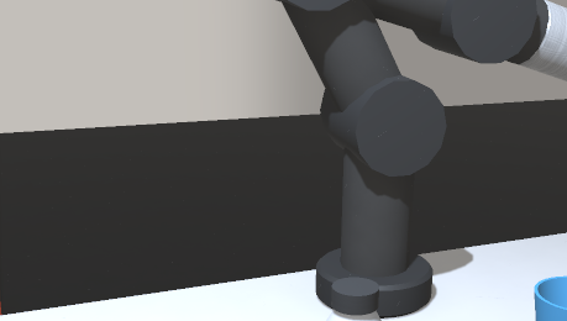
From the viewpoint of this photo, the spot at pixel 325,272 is 85.2 cm away.
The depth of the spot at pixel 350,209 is 83.8 cm.
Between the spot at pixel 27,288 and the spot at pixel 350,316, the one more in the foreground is the spot at pixel 350,316.
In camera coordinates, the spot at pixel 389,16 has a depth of 79.2 cm.
